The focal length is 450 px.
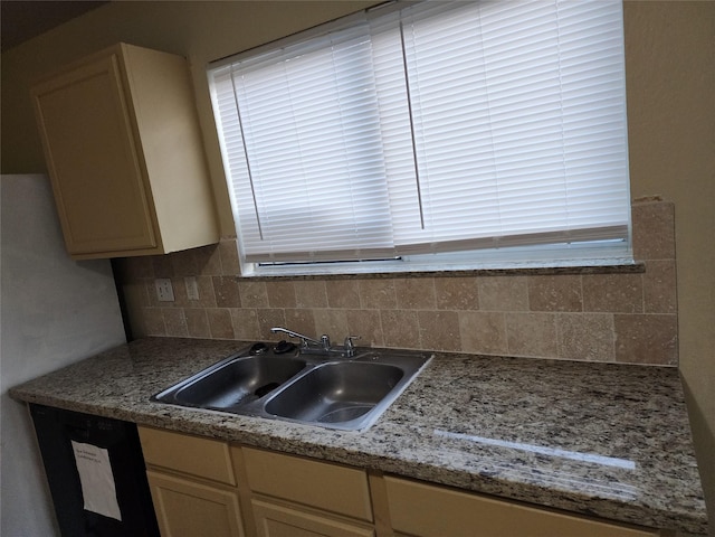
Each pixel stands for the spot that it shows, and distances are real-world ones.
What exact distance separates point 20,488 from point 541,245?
229 centimetres

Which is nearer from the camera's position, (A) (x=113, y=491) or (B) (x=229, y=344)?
(A) (x=113, y=491)

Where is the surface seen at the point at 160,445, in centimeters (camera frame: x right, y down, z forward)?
(-64, 58, 148)

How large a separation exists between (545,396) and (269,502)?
0.82 m

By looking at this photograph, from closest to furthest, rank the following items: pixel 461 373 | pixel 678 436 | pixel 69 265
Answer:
pixel 678 436 < pixel 461 373 < pixel 69 265

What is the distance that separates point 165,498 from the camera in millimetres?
1536

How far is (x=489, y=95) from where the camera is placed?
1.41 meters

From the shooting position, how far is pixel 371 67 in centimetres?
158

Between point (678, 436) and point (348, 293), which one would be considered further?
point (348, 293)

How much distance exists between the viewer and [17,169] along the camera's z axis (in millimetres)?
2596

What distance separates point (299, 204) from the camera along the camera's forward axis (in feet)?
6.02

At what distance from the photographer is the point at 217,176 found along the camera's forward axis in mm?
1972

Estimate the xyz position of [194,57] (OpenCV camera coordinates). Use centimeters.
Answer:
(-68, -88, 191)

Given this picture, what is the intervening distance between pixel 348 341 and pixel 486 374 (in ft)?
1.79

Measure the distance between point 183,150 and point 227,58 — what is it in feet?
1.34

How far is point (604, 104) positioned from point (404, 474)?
1124mm

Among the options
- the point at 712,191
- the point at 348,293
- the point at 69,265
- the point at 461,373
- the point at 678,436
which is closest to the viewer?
the point at 678,436

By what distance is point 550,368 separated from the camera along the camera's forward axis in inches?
54.2

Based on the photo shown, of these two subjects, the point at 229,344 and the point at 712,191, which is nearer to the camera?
the point at 712,191

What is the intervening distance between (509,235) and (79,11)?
7.35 ft

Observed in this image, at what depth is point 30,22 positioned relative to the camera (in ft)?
7.27

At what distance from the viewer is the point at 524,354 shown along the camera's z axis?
1475 millimetres

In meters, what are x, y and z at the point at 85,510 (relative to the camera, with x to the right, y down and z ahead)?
(-1.10, 0.98, 1.83)
